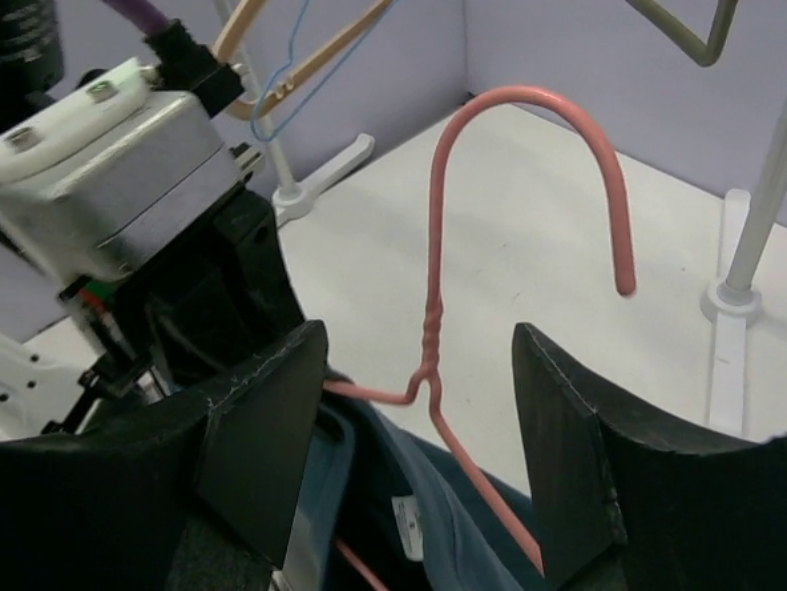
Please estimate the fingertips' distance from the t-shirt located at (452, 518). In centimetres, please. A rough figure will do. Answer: The t-shirt located at (452, 518) is located 12 cm from the end effector's fingertips.
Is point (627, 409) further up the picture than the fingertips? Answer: No.
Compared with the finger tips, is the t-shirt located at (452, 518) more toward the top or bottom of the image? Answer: The t-shirt located at (452, 518) is nearer the bottom of the image than the finger tips.
